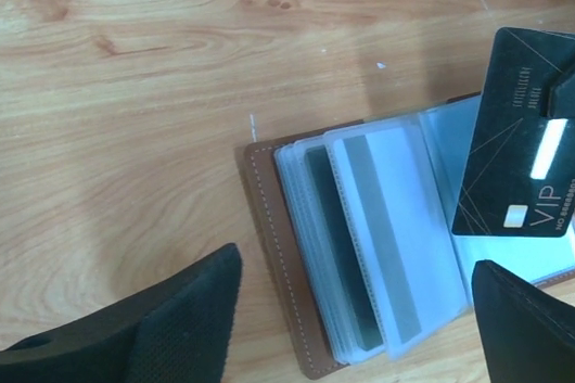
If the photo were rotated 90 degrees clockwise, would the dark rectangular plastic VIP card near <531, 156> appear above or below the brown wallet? Below.
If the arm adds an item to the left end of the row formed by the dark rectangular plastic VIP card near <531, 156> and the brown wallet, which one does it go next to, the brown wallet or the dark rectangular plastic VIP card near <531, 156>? The brown wallet.
